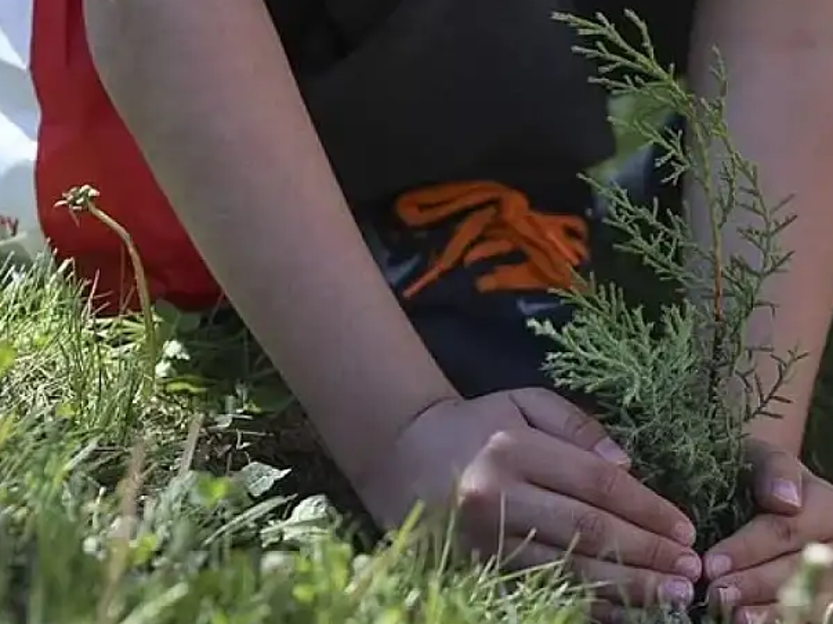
In this image, the depth of the conifer seedling at pixel (x=709, y=303) is roughly 1.29 m.
The distance of the conifer seedling at pixel (x=709, y=303) from the spot at (x=192, y=73) is about 0.23 m.
The distance from the camera to the spot at (x=151, y=40) comes out to 1.25 m.
